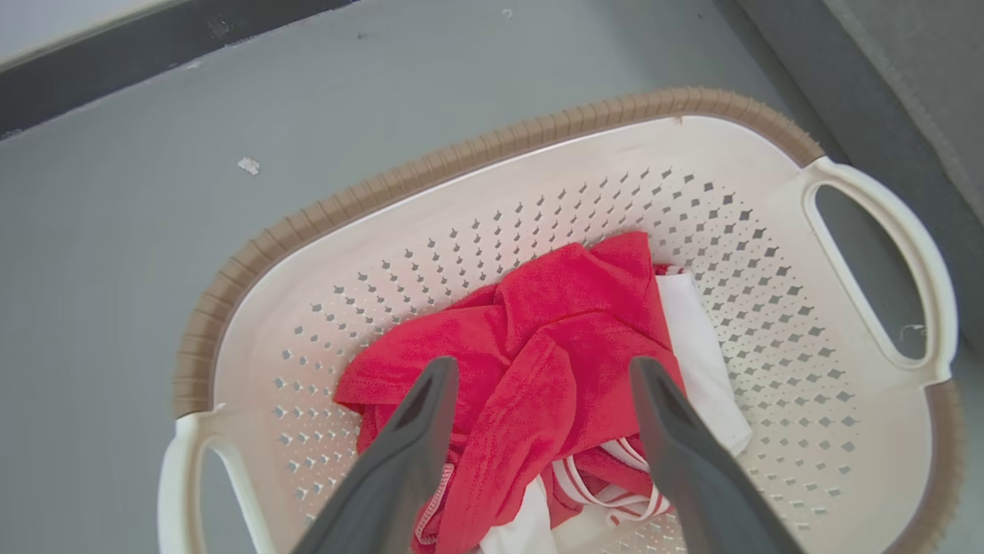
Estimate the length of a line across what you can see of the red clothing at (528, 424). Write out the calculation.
Actual size ≈ 14.6 cm
Endpoints: (481, 289), (562, 521)
Apparent size = sqrt((562 - 481)^2 + (521 - 289)^2) = 246 px
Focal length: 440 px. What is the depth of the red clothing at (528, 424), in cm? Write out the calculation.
Distance from the camera = focal length * actual size / apparent size = 440 * 14.6 / 246 = 26.1 cm
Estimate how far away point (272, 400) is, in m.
0.20
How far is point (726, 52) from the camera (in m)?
0.41
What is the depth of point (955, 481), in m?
0.16
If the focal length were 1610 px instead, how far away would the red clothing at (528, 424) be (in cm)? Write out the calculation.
Distance from the camera = focal length * actual size / apparent size = 1610 * 14.6 / 246 = 95.6 cm
